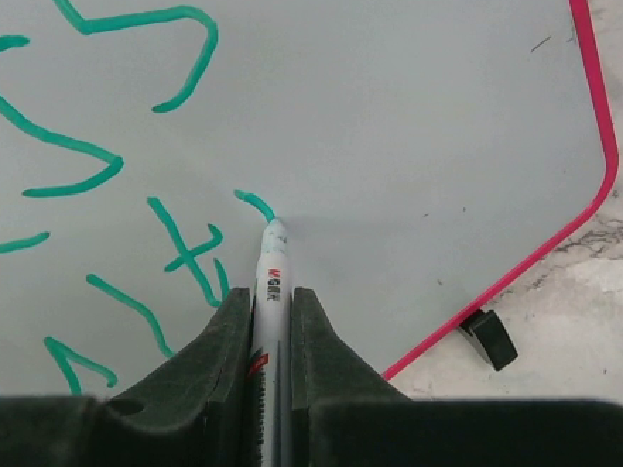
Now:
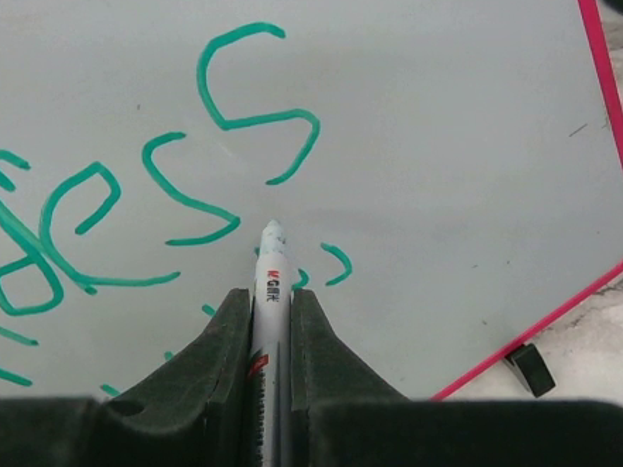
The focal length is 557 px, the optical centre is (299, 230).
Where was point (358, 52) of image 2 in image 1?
out of view
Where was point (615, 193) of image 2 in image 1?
[582, 130]
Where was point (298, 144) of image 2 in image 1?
[191, 56]
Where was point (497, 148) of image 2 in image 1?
[448, 70]
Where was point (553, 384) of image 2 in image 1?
[515, 354]
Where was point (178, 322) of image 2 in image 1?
[55, 298]
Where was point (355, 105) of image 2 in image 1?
[264, 4]
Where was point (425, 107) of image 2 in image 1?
[357, 12]
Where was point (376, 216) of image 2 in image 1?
[302, 156]
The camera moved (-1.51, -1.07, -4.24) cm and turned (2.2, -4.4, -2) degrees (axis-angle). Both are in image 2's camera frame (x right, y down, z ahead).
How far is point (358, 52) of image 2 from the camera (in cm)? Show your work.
Match in image 1: out of view, so can't triangulate
Estimated depth ≈ 18.0 cm
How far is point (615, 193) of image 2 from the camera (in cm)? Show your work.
Match in image 1: (582, 130)
Lens distortion: small
Corrected for the turn = (582, 130) rotated by (-2.2, 4.4, 2) degrees = (639, 159)
Parallax in y = 159 − 193 = -34 px
Pixels from centre = 159 − 230 = -71 px
Depth = (focal length × move down − pixels from centre × move ahead) ÷ parallax = (557 × (-1.07) − (-71) × (-4.24)) ÷ (-34) = (-595.99 − 301.04) ÷ (-34) = -897.03 ÷ (-34) = 26.4 cm
